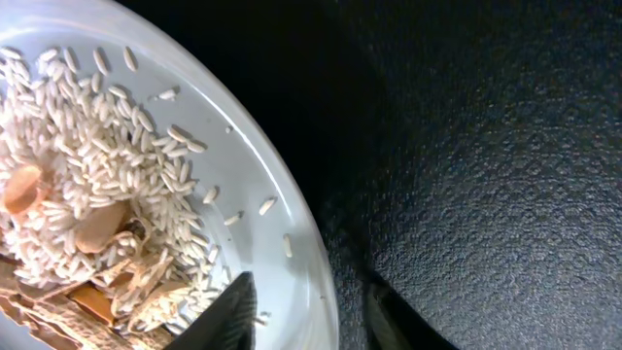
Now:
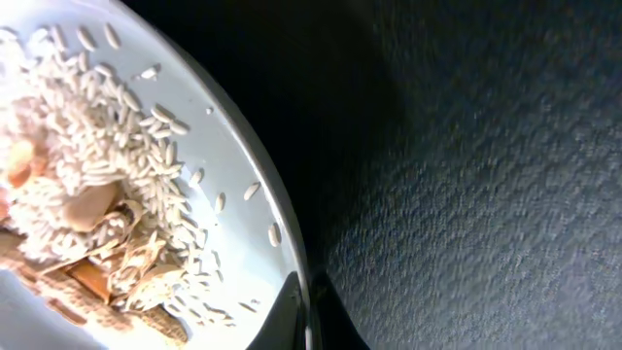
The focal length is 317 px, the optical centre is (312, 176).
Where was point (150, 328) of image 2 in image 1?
out of view
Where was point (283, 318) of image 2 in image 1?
on the gripper
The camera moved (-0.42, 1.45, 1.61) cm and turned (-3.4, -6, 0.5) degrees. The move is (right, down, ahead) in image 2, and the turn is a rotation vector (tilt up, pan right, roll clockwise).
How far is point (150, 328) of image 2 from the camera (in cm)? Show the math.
Match in image 1: out of view, so can't triangulate
Depth ≈ 12.8 cm
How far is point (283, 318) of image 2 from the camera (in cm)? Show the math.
Match in image 1: it moves with the camera, so can't triangulate
Depth ≈ 6.5 cm
